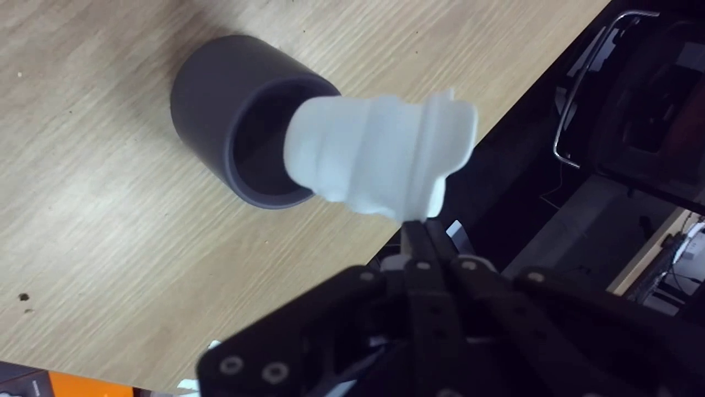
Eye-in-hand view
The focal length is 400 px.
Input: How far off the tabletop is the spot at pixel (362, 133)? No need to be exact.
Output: 15 centimeters
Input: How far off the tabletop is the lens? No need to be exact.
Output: 28 centimeters
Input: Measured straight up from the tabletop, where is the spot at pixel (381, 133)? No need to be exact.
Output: 16 centimeters
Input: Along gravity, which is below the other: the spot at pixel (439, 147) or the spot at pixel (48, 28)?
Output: the spot at pixel (48, 28)
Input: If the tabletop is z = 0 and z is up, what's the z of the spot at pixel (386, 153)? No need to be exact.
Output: 17 centimeters
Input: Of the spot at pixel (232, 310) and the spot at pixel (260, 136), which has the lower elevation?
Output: the spot at pixel (232, 310)
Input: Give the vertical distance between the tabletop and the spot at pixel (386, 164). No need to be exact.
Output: 17 centimeters
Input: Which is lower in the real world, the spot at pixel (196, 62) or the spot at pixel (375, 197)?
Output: the spot at pixel (196, 62)
